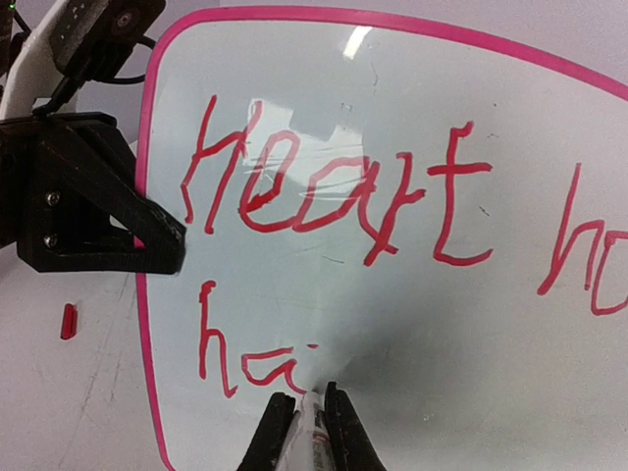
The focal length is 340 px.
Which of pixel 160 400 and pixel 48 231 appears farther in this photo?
pixel 160 400

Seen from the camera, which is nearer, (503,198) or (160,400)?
(503,198)

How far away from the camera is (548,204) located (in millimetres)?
95

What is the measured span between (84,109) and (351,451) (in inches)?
24.15

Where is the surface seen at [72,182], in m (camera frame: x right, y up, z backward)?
(-0.097, 0.022, -0.115)

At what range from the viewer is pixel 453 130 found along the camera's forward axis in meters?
0.098

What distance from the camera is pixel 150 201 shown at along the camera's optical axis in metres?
0.130

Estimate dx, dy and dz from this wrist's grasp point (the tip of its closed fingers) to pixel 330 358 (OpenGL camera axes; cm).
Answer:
(0.7, 0.2, -3.4)

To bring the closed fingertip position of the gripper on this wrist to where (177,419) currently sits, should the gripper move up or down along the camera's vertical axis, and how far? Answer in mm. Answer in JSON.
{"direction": "down", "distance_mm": 53}

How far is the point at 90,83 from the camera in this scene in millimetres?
444

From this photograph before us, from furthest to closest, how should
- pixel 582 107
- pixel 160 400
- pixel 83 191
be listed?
1. pixel 160 400
2. pixel 83 191
3. pixel 582 107

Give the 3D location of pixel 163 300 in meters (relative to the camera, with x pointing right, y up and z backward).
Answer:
(-0.065, -0.029, -0.142)

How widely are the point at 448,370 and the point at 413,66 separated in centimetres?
11.1

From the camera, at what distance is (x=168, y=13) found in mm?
493

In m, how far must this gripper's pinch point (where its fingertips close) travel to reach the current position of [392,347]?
0.041

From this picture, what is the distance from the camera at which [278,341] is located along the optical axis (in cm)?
13.2

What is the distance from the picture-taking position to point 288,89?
0.108 metres

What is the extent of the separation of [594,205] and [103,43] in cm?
20.2

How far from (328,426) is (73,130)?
0.152 metres

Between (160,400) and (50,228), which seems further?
(160,400)

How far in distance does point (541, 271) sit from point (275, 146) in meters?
0.105

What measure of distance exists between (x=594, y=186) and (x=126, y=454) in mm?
341

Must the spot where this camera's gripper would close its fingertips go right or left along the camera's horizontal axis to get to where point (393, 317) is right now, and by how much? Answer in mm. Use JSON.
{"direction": "right", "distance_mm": 29}

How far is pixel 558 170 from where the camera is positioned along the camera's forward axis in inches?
3.59

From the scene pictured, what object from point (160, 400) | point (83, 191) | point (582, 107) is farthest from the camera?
point (160, 400)

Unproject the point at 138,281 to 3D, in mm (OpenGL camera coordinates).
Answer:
(-78, -21, -143)

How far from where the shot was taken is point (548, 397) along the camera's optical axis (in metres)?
0.108
